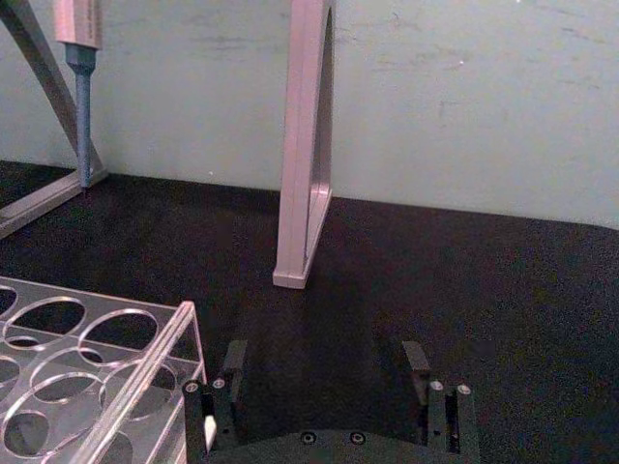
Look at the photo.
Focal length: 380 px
For my depth test, please say which of pixel 23,137 and pixel 190,391 is the farther object.
I'd go with pixel 23,137.
If I drew a straight line from pixel 114,252 to pixel 23,137, how long would it be?
roughly 28.6 centimetres
what is distance of pixel 614,340 to the camera
Around 26.3 centimetres.
